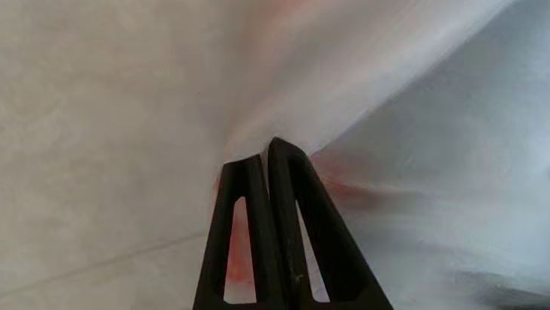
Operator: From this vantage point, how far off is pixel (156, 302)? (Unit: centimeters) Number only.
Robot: 46.6
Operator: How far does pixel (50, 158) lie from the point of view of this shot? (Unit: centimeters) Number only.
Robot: 40.7
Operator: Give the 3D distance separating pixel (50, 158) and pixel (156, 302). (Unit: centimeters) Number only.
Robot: 17.2
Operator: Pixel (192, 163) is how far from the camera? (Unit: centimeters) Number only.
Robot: 42.4
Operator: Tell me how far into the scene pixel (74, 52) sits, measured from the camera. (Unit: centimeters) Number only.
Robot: 38.2
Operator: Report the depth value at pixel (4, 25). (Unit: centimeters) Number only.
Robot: 36.9
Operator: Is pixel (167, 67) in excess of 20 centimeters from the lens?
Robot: yes
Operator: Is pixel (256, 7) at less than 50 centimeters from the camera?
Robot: yes
